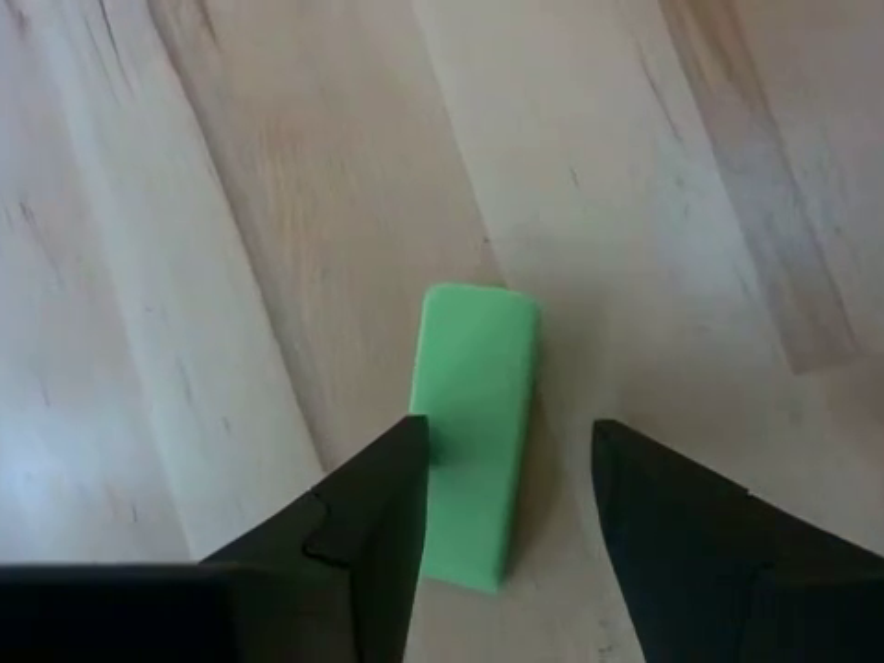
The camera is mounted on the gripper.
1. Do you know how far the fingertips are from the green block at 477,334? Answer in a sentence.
Measured at the fingertips, my distance to the green block at 477,334 is 21 millimetres.
